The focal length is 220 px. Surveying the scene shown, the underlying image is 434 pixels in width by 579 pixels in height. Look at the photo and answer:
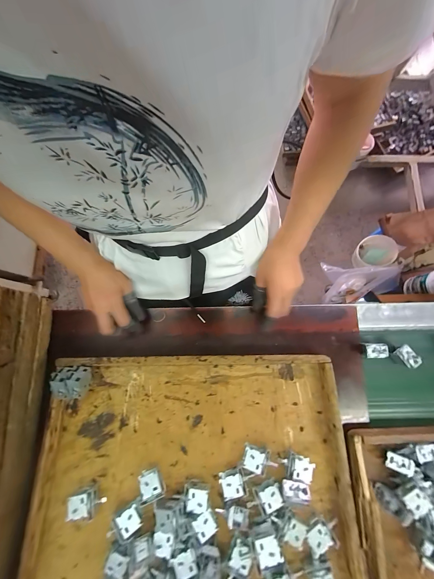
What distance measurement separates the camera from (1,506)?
1.100ft

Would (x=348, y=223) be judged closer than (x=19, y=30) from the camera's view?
No

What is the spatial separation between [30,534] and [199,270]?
18.35 inches

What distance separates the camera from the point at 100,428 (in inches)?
15.46

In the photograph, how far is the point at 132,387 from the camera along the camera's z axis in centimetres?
41.5

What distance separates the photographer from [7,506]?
34.8 centimetres

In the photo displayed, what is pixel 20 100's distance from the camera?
0.130m

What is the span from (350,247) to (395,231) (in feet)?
0.956

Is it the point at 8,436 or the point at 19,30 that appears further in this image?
the point at 8,436

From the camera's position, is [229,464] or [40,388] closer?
[229,464]

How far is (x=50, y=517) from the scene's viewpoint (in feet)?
1.152

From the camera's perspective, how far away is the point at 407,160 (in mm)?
1164

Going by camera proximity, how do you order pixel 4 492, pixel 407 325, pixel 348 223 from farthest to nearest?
1. pixel 348 223
2. pixel 407 325
3. pixel 4 492

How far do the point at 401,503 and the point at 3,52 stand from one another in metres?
0.657

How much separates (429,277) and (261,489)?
84.0cm

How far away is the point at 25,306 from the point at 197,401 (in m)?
0.340

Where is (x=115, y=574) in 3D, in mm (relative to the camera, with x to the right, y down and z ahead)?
(-142, 400, 315)

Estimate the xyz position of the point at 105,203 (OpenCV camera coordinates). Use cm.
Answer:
(-9.7, -7.5, 19.5)

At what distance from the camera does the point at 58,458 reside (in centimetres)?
37.9

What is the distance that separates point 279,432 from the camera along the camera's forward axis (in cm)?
39.0

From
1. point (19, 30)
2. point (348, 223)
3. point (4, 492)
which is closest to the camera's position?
point (19, 30)

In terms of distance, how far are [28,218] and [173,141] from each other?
308mm

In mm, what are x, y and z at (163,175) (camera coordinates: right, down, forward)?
(-41, -88, 173)
